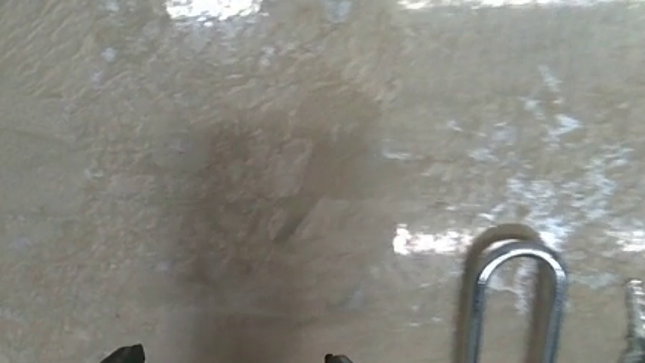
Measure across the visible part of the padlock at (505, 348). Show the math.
Physical size ≈ 2.7 cm
Endpoints: (457, 344), (556, 354)
Apparent size = √((556 − 457)² + (354 − 344)²) = 100 px
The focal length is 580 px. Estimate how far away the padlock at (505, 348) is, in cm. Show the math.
Depth = focal length × physical size ÷ apparent size = 580 × 2.7 ÷ 100 = 15.7 cm
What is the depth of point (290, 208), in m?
0.156
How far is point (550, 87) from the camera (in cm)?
13.7
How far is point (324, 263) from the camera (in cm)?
16.2
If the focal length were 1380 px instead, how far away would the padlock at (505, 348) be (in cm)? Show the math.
Depth = focal length × physical size ÷ apparent size = 1380 × 2.7 ÷ 100 = 37.3 cm
